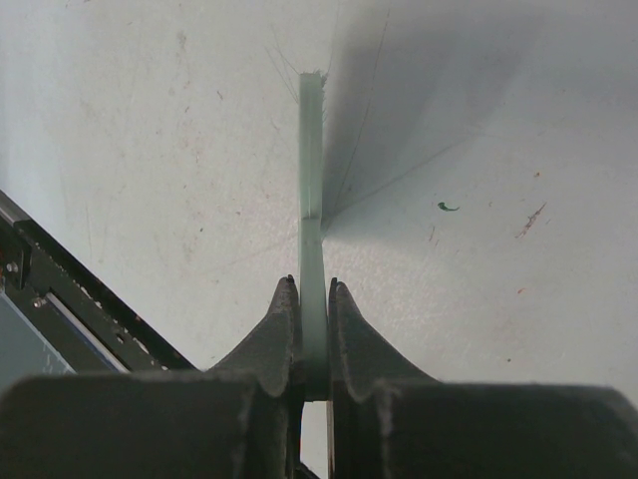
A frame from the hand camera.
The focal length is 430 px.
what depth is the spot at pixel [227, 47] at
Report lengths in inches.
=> 12.2 inches
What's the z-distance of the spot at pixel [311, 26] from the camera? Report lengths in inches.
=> 10.7 inches
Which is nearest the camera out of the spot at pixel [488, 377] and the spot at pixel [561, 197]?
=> the spot at pixel [561, 197]
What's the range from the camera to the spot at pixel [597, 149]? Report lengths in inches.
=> 8.2 inches
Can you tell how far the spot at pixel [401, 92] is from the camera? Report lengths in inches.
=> 9.9 inches
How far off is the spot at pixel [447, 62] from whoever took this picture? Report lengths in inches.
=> 9.3 inches
